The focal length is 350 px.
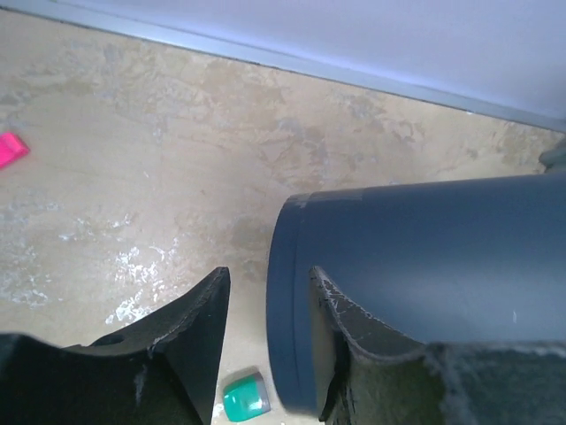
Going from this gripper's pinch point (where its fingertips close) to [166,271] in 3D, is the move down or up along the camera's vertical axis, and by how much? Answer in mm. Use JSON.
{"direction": "down", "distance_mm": 43}

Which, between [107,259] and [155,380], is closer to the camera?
[155,380]

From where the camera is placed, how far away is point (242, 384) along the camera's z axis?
410 millimetres

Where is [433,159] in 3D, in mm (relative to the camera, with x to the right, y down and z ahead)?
(231, -88, 540)

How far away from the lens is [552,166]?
1.922ft

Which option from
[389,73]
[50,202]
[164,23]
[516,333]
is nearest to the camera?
[516,333]

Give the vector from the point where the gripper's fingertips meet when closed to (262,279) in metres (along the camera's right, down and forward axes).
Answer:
(-0.025, 0.058, 0.301)

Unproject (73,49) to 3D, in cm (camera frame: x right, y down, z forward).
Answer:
(-26.1, -20.3, 41.5)

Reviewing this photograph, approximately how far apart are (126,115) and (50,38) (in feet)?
0.408

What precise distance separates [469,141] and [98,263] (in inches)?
22.58

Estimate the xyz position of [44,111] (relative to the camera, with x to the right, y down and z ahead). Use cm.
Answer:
(-28.6, -12.3, 40.0)

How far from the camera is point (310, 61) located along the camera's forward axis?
1.636 ft

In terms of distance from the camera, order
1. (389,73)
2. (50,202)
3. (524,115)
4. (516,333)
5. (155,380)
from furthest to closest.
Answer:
(524,115) > (389,73) > (50,202) > (516,333) > (155,380)

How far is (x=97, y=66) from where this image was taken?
1.381 ft

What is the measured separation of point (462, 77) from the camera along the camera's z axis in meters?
0.525

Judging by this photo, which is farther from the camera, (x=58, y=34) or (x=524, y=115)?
(x=524, y=115)

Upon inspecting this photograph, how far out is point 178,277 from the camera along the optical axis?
42.1 cm

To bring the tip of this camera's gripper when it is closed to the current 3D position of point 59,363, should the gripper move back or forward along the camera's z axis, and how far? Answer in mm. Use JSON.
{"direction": "back", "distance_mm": 109}

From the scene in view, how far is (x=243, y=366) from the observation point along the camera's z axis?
432mm

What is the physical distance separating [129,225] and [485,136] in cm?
56.4

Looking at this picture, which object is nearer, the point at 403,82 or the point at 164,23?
the point at 164,23

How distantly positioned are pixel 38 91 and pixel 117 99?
85 millimetres

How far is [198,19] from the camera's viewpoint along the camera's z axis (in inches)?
17.39

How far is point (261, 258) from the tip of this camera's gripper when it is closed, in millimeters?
306

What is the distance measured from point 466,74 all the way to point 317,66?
230 millimetres

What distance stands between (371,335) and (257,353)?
395mm

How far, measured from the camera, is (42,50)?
0.406m
